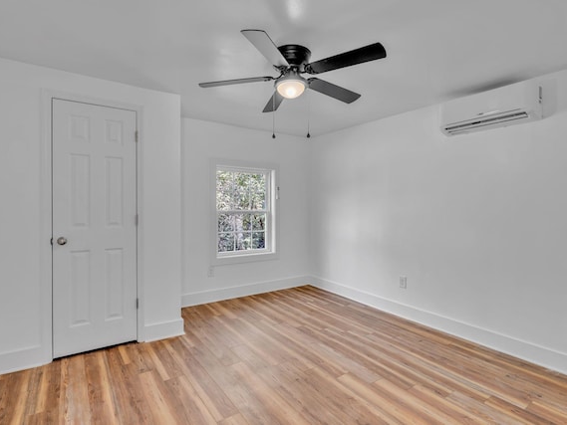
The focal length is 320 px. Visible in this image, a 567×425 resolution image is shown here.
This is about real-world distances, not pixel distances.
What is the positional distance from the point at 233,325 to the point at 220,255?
123cm

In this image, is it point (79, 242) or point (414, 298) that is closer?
point (79, 242)

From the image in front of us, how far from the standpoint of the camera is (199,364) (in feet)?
8.48

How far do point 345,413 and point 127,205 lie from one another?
2.46 meters

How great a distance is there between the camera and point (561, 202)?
250cm

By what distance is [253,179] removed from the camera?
4745 millimetres

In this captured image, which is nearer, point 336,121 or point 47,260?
point 47,260

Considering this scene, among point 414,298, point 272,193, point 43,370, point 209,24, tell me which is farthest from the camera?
point 272,193

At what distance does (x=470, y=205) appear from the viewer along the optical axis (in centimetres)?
309

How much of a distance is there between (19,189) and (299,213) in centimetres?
343

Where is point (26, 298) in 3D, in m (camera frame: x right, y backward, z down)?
(-2.02, -2.54, 0.67)

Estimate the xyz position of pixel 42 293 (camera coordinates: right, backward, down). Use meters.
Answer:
(-1.93, -2.59, 0.65)

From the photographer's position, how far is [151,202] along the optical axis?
3071 millimetres

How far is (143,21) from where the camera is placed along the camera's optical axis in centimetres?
194

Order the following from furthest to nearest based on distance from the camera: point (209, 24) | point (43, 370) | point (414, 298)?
point (414, 298)
point (43, 370)
point (209, 24)

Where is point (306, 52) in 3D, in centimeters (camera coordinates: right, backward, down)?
(16, -217, -109)

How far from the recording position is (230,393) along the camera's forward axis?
2193 mm

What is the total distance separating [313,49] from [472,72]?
138 cm

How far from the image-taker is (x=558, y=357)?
2484mm

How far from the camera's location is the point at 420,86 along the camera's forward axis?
2875mm

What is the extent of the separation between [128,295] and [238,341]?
1.11 m

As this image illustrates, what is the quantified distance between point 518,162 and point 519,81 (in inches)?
27.3

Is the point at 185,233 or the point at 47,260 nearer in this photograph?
the point at 47,260
